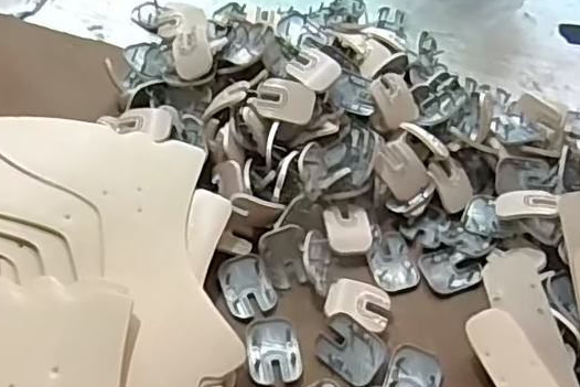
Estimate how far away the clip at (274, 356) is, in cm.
38.0
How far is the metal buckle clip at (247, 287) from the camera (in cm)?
40.9
